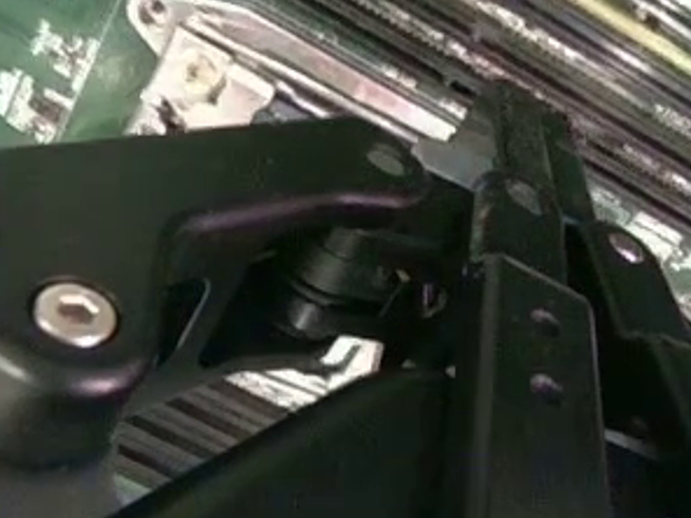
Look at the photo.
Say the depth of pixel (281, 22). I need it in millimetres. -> It's about 176 millimetres away.
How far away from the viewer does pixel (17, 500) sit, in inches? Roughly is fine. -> I'd say 3 inches.
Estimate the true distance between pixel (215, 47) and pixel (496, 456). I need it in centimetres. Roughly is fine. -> About 12 centimetres, straight-line.
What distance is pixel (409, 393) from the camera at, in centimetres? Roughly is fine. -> 9 centimetres, roughly.
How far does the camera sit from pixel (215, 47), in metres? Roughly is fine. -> Its depth is about 0.18 metres.
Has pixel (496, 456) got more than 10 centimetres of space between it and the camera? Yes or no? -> No.
